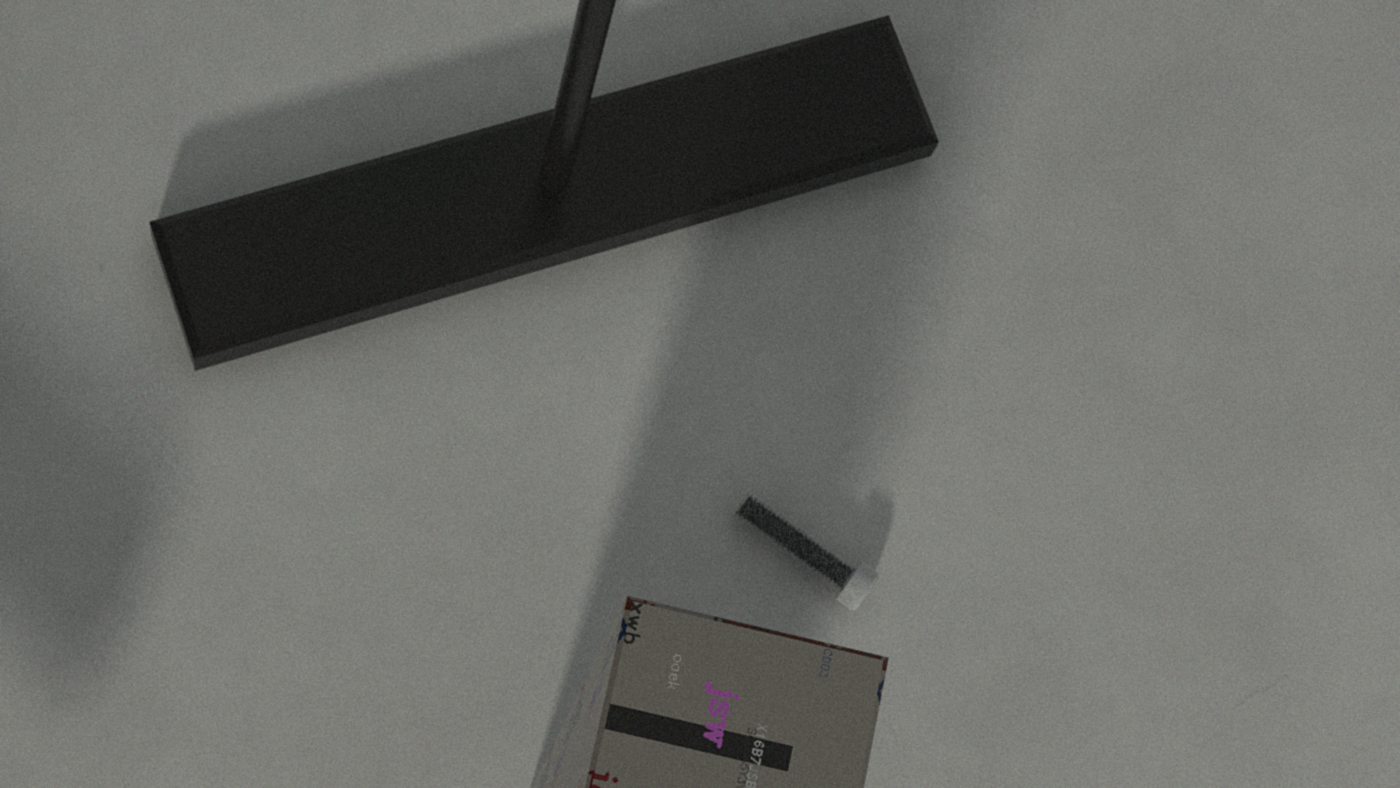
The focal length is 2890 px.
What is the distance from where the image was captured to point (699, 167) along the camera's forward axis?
59.2 cm

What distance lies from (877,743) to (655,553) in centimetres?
5.8

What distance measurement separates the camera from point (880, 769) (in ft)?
1.880

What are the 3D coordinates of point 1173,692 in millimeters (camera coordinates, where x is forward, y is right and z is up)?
(586, 96, -60)

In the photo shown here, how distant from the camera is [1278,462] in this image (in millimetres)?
603

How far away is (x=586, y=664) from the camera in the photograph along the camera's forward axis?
1.873ft

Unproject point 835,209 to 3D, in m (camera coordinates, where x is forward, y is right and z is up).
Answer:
(0.606, 0.028, 0.039)

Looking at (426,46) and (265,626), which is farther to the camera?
(426,46)

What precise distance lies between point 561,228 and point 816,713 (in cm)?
20.9

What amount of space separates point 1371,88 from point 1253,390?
0.252 ft

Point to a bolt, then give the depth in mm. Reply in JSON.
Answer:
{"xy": [811, 553], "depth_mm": 577}

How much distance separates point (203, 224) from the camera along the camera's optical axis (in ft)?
1.883

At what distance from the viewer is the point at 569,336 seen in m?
0.590

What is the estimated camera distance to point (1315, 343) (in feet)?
2.009

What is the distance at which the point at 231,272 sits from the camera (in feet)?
1.877
